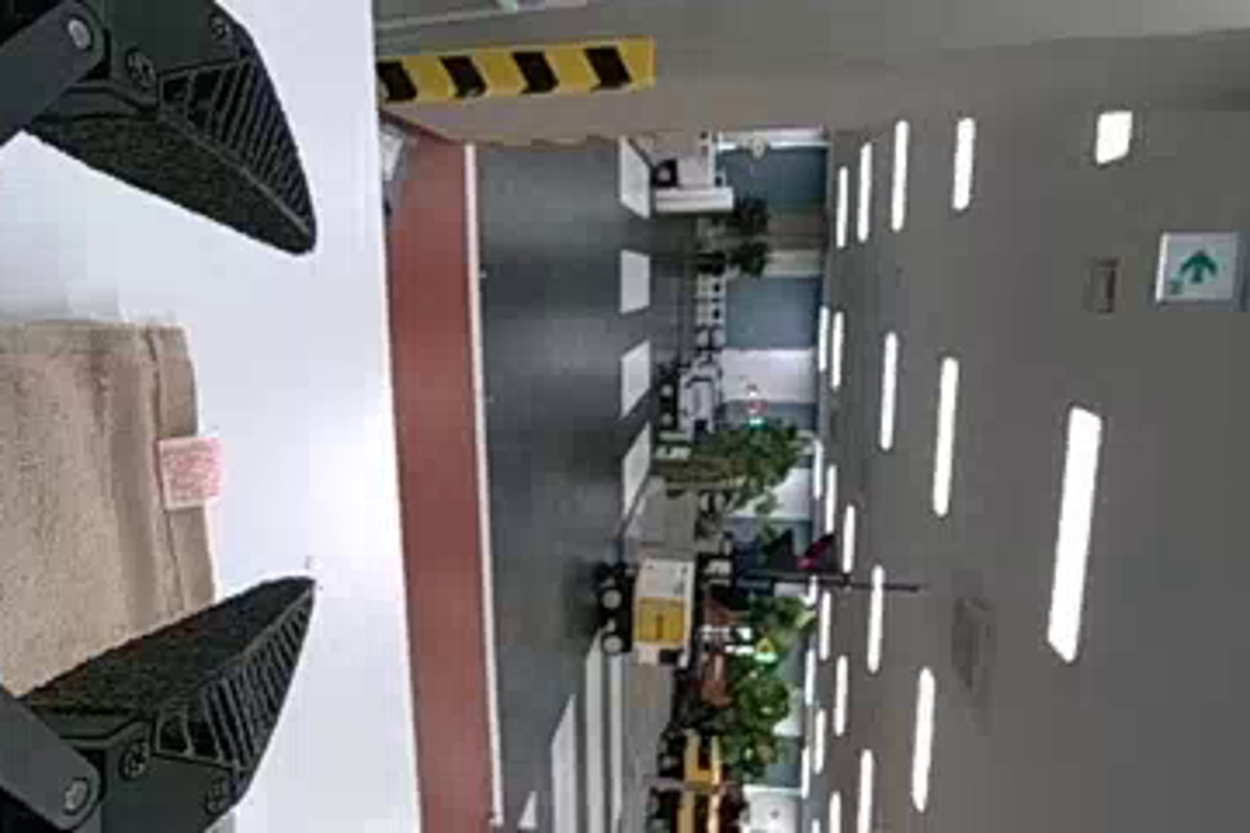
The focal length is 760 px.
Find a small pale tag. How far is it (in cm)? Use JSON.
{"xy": [189, 456], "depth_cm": 28.3}
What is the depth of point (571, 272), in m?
4.658
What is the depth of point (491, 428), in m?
3.255
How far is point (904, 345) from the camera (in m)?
7.707
